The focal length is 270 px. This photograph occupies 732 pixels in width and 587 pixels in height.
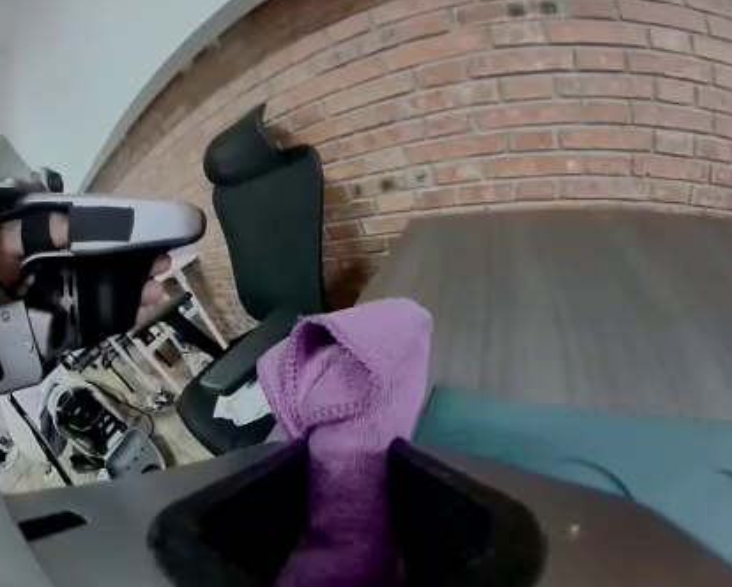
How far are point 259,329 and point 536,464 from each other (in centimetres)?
45.9

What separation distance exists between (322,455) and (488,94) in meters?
0.71

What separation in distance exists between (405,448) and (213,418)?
77.6cm

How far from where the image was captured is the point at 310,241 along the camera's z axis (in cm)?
65.9

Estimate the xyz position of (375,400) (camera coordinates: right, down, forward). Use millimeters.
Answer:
(4, 38, 90)

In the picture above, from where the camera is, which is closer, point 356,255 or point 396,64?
point 396,64

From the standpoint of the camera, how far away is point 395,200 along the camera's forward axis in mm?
718

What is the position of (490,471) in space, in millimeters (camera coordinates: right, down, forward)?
(35, 49, 62)

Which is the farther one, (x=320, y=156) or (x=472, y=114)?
(x=320, y=156)

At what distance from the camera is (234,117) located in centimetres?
71.6

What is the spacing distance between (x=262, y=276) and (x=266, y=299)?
0.08m

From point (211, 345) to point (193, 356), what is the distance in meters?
0.61

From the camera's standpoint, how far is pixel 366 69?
0.54 m

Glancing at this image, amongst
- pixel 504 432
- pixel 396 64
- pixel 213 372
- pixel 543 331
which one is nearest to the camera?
pixel 504 432

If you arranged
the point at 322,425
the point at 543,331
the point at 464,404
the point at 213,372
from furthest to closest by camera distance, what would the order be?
the point at 213,372, the point at 543,331, the point at 464,404, the point at 322,425

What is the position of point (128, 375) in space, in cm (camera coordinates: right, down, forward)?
(-202.7, 67.9, 172.8)

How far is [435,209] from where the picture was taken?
692 mm

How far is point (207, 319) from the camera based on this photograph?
4.044 feet

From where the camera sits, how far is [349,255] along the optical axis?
2.890ft

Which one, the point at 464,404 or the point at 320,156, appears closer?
the point at 464,404

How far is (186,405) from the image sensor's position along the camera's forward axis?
687 mm

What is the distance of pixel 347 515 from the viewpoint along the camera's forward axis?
0.258ft

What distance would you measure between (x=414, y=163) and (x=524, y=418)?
65.0 centimetres
